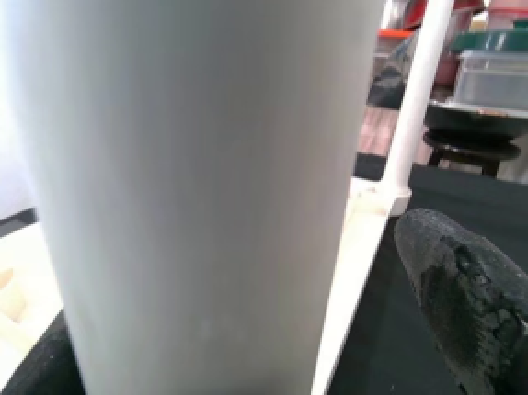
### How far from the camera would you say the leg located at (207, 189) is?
50 mm

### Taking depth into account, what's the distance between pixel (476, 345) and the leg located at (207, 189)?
57 mm

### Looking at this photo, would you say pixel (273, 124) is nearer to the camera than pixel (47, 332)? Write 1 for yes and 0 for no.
1

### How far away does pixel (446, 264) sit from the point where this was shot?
72 mm

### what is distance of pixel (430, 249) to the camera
79 mm

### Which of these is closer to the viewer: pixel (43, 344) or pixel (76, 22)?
pixel (76, 22)

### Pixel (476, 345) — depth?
62 mm

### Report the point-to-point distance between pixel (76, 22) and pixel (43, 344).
63 mm

